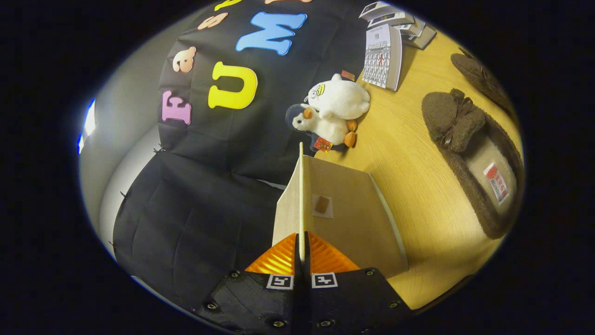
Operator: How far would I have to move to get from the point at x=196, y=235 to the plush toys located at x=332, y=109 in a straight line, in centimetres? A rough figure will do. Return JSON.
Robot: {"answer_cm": 97}
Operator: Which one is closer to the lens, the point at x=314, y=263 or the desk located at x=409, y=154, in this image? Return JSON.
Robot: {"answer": "point at x=314, y=263"}
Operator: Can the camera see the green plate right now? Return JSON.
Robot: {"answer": false}
